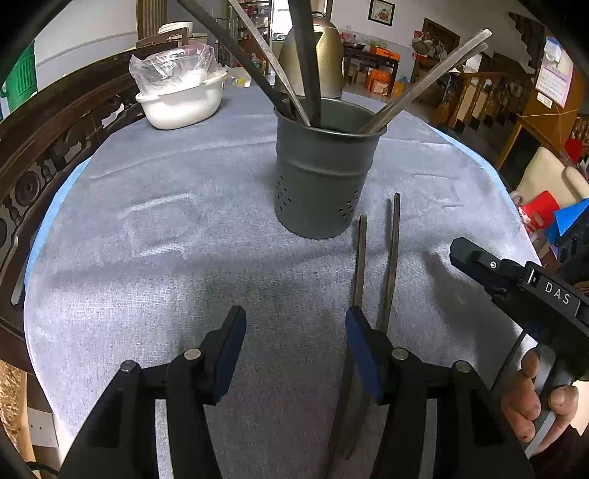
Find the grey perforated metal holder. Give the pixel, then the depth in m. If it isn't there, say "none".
(324, 177), 0.14 m
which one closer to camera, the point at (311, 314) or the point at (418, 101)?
The point at (311, 314)
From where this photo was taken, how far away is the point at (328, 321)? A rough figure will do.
0.15 m
